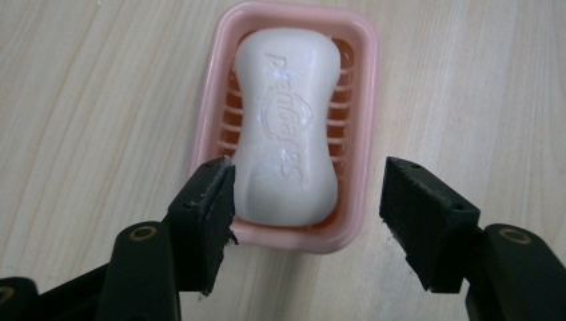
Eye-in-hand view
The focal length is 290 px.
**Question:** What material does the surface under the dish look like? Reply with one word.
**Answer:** Wood

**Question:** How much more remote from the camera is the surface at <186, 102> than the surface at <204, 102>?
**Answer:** 33 millimeters

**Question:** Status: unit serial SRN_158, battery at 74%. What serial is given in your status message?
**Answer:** The unit serial is SRN_158.

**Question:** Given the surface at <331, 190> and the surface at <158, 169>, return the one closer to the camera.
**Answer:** the surface at <331, 190>

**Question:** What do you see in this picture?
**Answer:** A white bar of soap with raised lettering rests in a pink slotted dish on a pale wood-grain surface, with two black gripper fingers reaching in from the bottom.

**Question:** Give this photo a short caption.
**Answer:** White soap in a pink dish

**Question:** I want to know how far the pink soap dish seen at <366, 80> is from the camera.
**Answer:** 142 millimeters

